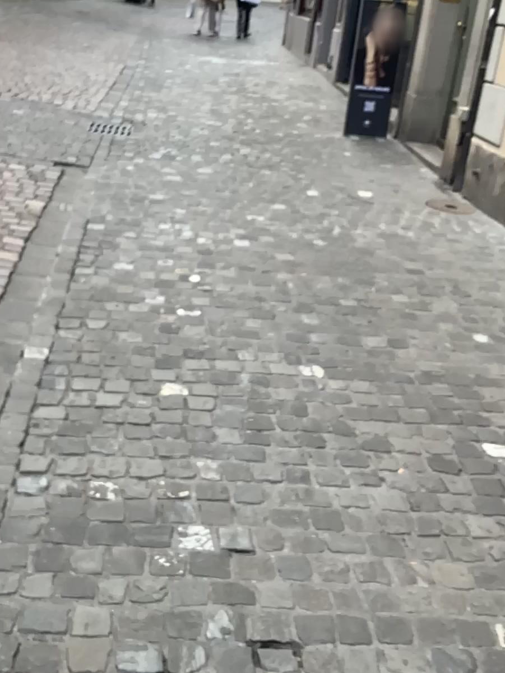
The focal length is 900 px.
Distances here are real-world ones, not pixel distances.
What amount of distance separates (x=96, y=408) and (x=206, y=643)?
111cm

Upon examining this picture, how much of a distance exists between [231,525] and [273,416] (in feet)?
2.20

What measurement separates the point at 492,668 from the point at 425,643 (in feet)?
0.47

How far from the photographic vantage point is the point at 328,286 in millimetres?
4277

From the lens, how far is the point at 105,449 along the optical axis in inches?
106

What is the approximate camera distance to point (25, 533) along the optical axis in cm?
226

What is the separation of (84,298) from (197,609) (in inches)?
75.9

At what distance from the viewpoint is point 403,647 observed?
2054 millimetres

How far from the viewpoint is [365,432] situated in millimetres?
2982

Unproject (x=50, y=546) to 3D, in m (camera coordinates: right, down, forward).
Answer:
(-0.49, 0.51, 2.22)

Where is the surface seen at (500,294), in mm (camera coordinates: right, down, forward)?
(1233, -213, 4569)

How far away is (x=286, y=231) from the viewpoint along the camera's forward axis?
489cm

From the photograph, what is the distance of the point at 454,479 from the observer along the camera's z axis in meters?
2.76

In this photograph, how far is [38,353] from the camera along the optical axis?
3.24 m

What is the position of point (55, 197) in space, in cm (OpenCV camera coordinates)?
(-108, -75, 483)

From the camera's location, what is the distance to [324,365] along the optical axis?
3.44 m
